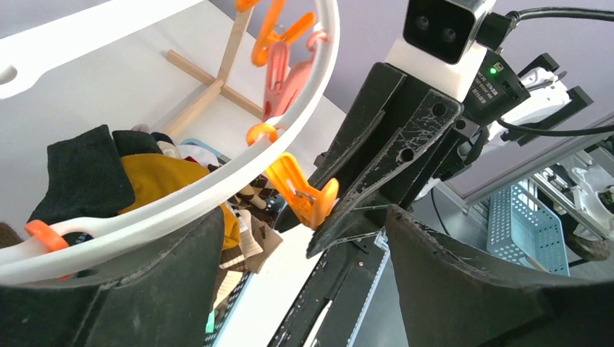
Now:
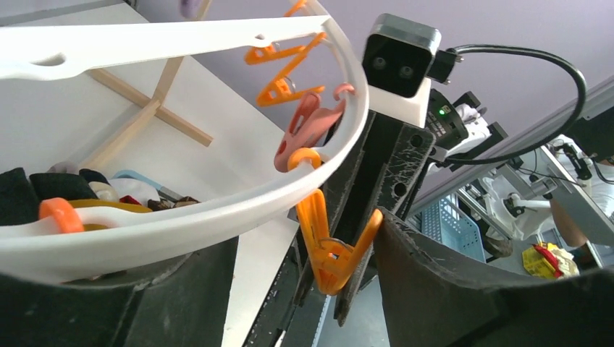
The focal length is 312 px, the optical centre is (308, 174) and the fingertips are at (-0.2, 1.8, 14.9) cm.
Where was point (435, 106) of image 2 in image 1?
[486, 65]
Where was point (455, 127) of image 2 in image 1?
[509, 86]
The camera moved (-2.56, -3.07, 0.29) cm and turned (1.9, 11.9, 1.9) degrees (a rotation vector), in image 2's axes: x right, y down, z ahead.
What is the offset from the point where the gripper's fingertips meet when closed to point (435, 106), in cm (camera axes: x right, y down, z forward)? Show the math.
In image 1: (486, 65)
Lens distortion: small
Corrected for the turn = (486, 65) rotated by (-1.9, -11.9, -1.9) degrees = (404, 81)
Parallax in x = 404 − 435 = -31 px
Pixels from centre = 404 − 308 = 96 px
Depth = (focal length × move right − pixels from centre × move ahead) / parallax = (312 × (-2.56) − 96 × 0.29) / (-31) = (-798.72 − 27.84) / (-31) = -826.56 / (-31) = 26.7 cm
Right of the camera = (x − centre x) × depth / focal length = (435 − 308) × 26.7 / 312 = 10.9 cm
Down from the camera = (y − centre y) × depth / focal length = (106 − 174) × 26.7 / 312 = -5.8 cm
From the fingertips = (right, down, depth) − fingertips = (10.9, -5.8, 26.7) − (-0.2, 1.8, 14.9) = (11.1, -7.6, 11.8) cm
Between the fingers? no
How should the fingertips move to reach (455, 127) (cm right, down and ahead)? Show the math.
In image 1: (509, 86)
Lens distortion: small
Corrected for the turn = (509, 86) rotated by (-1.9, -11.9, -1.9) degrees = (423, 100)
Parallax in x = 423 − 455 = -32 px
Pixels from centre = 423 − 308 = 115 px
Depth = (focal length × move right − pixels from centre × move ahead) / parallax = (312 × (-2.56) − 115 × 0.29) / (-32) = (-798.72 − 33.35) / (-32) = -832.07 / (-32) = 26.0 cm
Right of the camera = (x − centre x) × depth / focal length = (455 − 308) × 26.0 / 312 = 12.2 cm
Down from the camera = (y − centre y) × depth / focal length = (127 − 174) × 26.0 / 312 = -3.9 cm
From the fingertips = (right, down, depth) − fingertips = (12.2, -3.9, 26.0) − (-0.2, 1.8, 14.9) = (12.4, -5.7, 11.1) cm
Between the fingers? no
